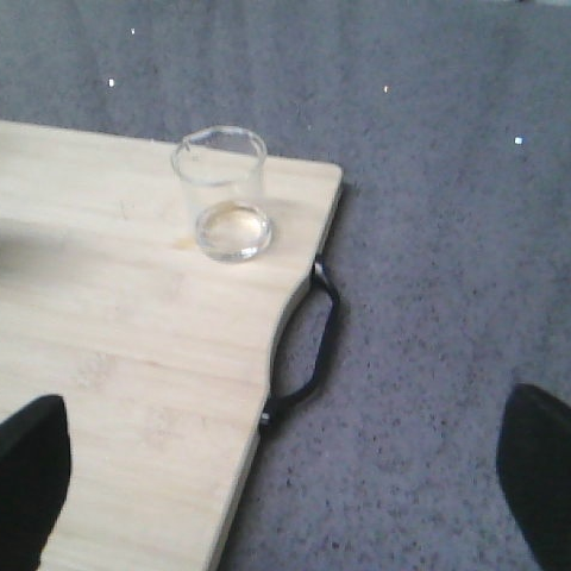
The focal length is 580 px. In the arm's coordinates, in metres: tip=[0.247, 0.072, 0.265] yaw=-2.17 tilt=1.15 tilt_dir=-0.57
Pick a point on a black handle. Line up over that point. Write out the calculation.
Black handle: pixel (308, 339)
Where the gripper would land: below the picture
Error right in the picture ≈ 0.002 m
Error up in the picture ≈ 0.133 m
Picture right, in the arm's axes = (cos(yaw), sin(yaw)) = (cos(-2.17), sin(-2.17)) = (-0.564, -0.826)
Picture up, in the arm's axes = (-sin(yaw), cos(yaw)) = (0.826, -0.564)
Move = error right × picture right + error up × picture up = 0.002 × (-0.564, -0.826) + 0.133 × (0.826, -0.564) = (0.109, -0.077) m
New position = tip + move = (0.247, 0.072) + (0.109, -0.077) = (0.356, -0.005) m
Length of the move = √(0.109² + (-0.077)²) = 0.133 m
Already lined up (within 0.02 m)? 0.133 ≥ 0.02, so no
